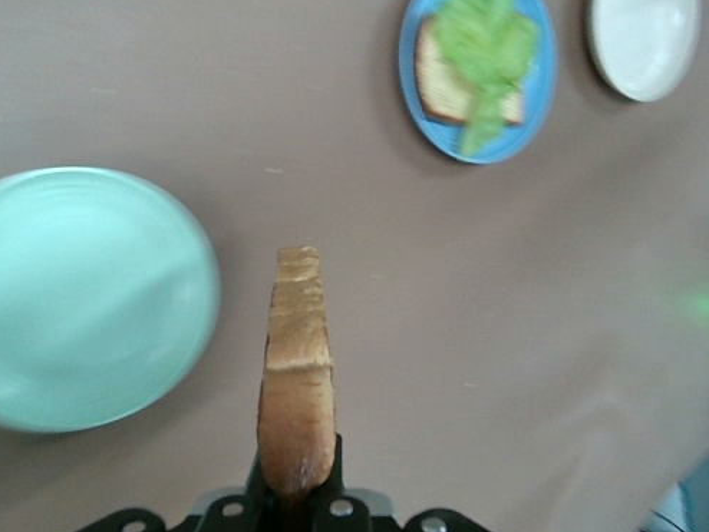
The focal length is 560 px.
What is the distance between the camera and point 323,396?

About 0.129 metres.

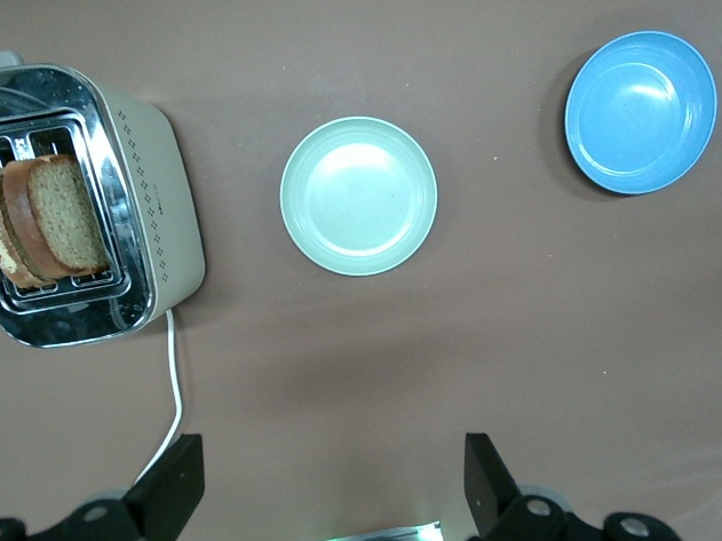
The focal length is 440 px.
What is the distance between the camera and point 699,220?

About 0.608 metres.

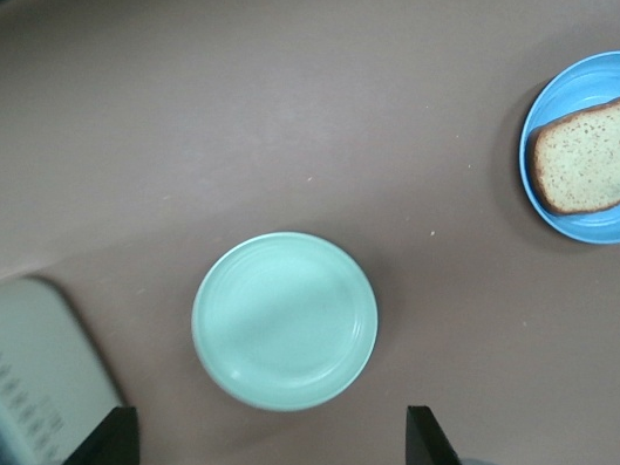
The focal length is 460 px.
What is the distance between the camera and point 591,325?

About 0.527 metres.

